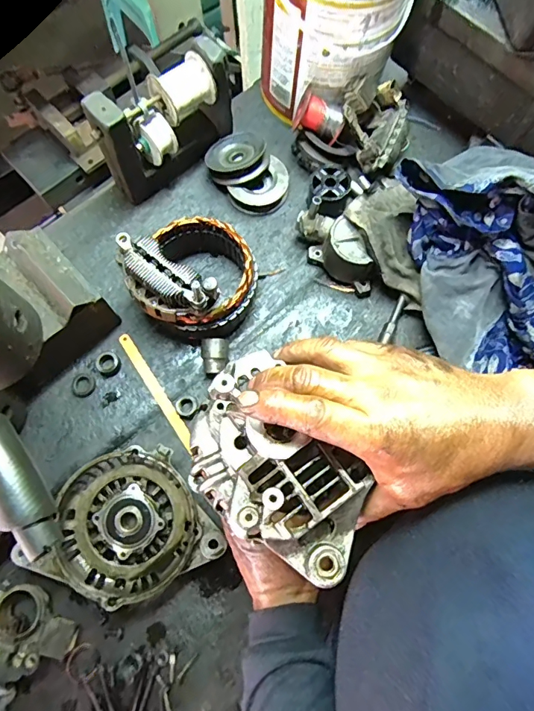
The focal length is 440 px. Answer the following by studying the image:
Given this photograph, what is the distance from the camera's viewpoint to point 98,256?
1.855ft

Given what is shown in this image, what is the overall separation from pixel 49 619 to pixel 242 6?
2.776 feet

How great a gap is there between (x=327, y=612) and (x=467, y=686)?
183 mm

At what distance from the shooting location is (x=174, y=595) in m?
0.457

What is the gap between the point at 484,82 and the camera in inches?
20.01

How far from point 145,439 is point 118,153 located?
0.315 metres

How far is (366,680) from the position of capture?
257mm

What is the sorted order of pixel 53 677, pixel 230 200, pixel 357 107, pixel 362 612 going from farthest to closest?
pixel 230 200
pixel 357 107
pixel 53 677
pixel 362 612

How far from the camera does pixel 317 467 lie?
0.294m

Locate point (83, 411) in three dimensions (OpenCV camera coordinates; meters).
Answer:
(-0.208, 0.064, 0.501)

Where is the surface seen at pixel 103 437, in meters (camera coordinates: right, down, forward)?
(-0.183, 0.092, 0.491)

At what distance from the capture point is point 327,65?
515mm

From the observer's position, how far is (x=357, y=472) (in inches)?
11.44

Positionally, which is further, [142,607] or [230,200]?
[230,200]

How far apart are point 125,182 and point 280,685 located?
528 millimetres

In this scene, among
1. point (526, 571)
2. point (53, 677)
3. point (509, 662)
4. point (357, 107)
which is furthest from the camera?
point (357, 107)

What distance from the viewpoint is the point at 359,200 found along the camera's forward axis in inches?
20.06

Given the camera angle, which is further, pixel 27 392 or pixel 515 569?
pixel 27 392

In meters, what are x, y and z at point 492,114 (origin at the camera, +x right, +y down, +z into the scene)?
(0.270, -0.288, 0.527)

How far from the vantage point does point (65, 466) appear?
0.483 m

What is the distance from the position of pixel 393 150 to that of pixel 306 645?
543 mm

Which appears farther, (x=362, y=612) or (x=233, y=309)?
(x=233, y=309)

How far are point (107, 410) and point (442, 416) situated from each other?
0.373 metres
